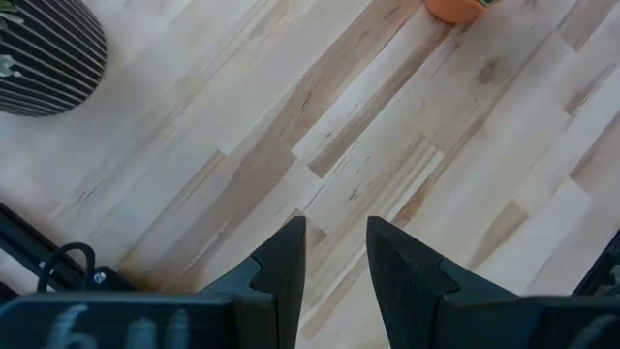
> how do i move the hand so it points straight at the potted plant located at x=52, y=39, left/right and up/down
In mm, please.
204 to the left; 73 up
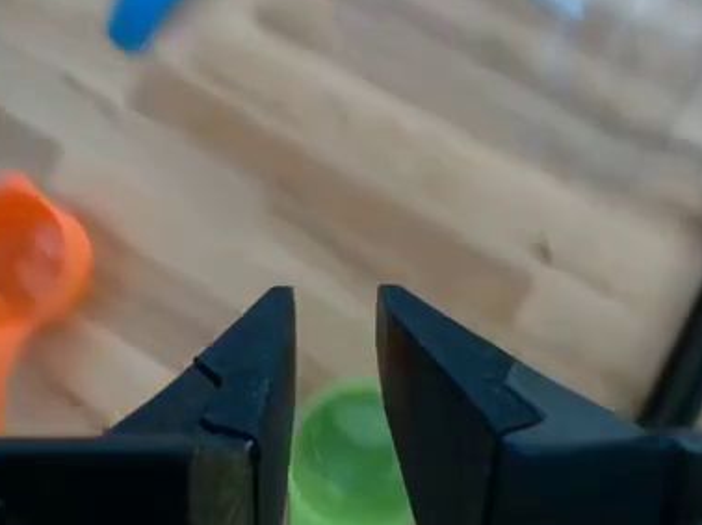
> how do i move the hand so it points straight at the green cup located at x=350, y=503, left/right and up/down
In mm, please.
27 to the right; 228 down
